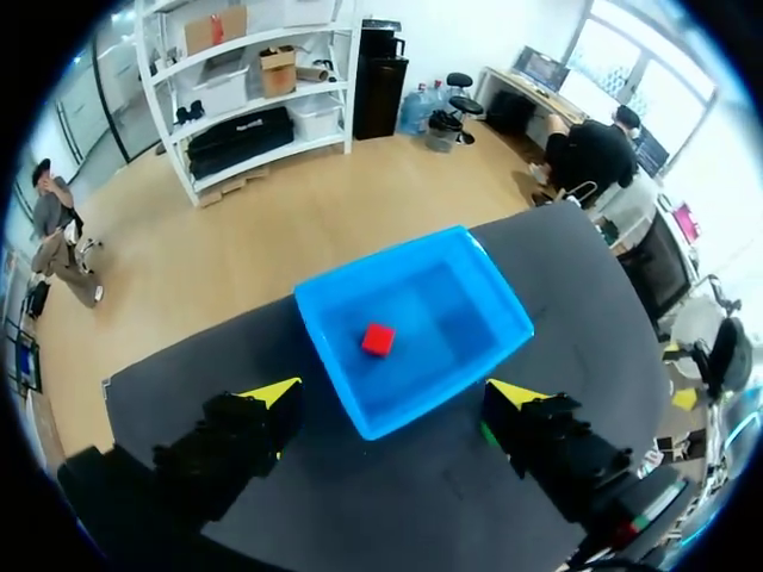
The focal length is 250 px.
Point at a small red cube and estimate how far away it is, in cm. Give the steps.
Pixel: (377, 342)
Edges: (373, 354), (383, 326)
Size in pixels = √((383 − 373)² + (354 − 326)²) = 30 px
True size ≈ 3.3 cm
Depth = focal length × true size ÷ size in pixels = 250 × 3.3 ÷ 30 = 27.5 cm
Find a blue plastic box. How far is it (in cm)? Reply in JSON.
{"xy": [435, 286], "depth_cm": 34.5}
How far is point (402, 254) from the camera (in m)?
0.283
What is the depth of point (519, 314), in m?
0.270
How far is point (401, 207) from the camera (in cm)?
138.2
